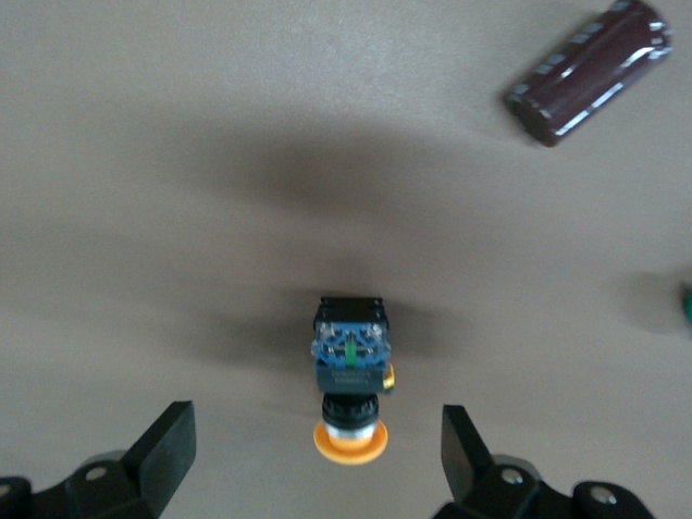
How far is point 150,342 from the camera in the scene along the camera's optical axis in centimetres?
22.8

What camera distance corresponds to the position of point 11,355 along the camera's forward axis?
232mm

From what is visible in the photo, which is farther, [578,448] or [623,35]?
[578,448]

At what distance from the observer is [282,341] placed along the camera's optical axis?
0.745ft

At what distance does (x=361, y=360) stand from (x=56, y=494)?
4.85 inches

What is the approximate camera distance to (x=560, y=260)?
0.21m

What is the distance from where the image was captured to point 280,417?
243mm

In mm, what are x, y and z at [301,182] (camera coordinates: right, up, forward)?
(-21, 36, 199)

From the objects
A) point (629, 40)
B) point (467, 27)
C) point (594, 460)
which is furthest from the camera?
point (594, 460)

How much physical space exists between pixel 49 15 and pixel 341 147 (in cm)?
13.4

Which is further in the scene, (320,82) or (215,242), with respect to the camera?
(215,242)

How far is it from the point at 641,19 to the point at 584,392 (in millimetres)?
185

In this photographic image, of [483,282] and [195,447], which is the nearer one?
[195,447]

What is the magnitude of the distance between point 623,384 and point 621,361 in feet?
0.05

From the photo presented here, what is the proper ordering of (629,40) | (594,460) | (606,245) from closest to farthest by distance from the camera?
(629,40)
(606,245)
(594,460)

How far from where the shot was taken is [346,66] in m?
0.18

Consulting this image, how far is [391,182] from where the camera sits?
198 millimetres

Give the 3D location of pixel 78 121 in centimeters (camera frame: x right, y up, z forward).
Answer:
(-12.2, 6.3, 19.1)

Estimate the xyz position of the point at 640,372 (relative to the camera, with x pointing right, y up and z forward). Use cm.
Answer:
(16.3, -6.3, 23.0)

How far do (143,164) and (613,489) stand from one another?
0.692 ft

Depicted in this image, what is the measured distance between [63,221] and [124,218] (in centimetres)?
3.1

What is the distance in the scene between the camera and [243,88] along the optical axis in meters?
0.19

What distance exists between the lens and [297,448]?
0.823ft
